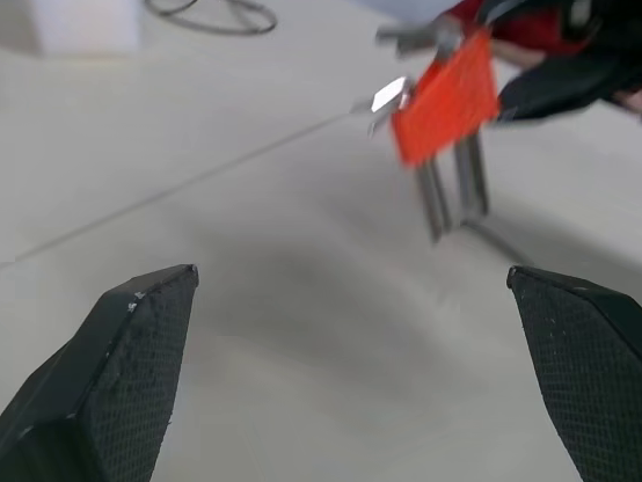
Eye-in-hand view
When pixel (450, 126) and pixel (255, 137) are compared by distance to the camera, the closer is pixel (450, 126).
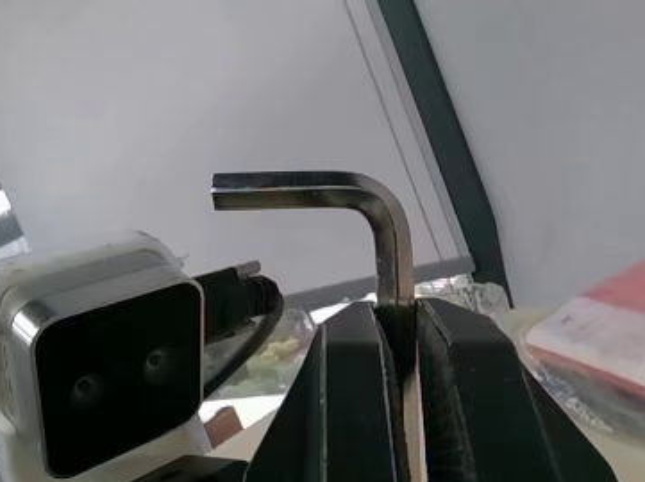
When pixel (577, 398) and pixel (292, 188) are compared by distance to the camera, the closer is pixel (292, 188).
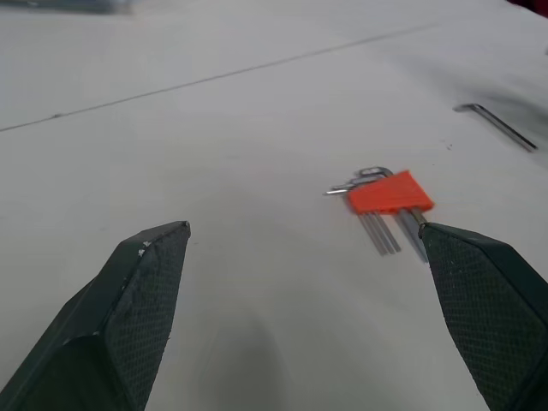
When pixel (259, 370) and pixel (494, 384) are compared by distance to the camera, the closer is pixel (494, 384).
